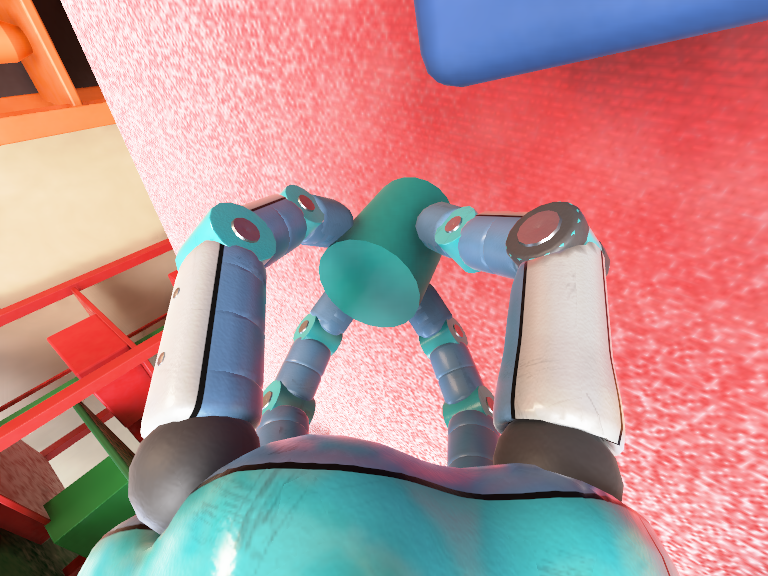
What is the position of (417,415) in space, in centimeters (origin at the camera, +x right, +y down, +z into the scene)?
(3.7, 14.0, 36.9)

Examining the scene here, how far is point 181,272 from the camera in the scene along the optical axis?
61 mm

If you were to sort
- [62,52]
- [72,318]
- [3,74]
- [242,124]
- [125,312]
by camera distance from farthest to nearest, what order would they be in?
1. [125,312]
2. [72,318]
3. [62,52]
4. [3,74]
5. [242,124]

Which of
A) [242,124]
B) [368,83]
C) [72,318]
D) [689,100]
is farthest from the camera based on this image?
[72,318]

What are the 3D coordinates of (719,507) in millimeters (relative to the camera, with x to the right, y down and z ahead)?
(207, 135, 207)

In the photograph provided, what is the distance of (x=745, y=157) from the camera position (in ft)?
0.410

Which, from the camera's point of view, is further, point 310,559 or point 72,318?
point 72,318

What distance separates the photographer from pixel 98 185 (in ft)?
6.593

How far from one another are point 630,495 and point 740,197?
22.3 cm

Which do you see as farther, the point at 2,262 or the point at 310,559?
the point at 2,262

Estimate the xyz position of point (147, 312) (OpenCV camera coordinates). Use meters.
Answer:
(-1.795, 0.186, 2.556)

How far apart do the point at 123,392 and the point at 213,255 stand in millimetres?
2129

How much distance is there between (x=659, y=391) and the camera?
0.192 metres

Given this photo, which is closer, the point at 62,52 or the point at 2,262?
the point at 62,52

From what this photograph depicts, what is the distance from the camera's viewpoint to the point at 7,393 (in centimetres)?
204.6

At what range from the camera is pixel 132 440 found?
9.480 ft

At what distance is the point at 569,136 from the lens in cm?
15.4

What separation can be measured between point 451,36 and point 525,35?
14 mm

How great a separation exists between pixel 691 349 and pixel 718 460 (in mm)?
79

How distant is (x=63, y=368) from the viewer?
224.1 centimetres

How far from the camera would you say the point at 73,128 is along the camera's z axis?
1104 millimetres

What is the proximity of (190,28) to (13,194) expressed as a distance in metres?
2.312

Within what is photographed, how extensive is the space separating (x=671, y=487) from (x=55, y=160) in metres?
2.655
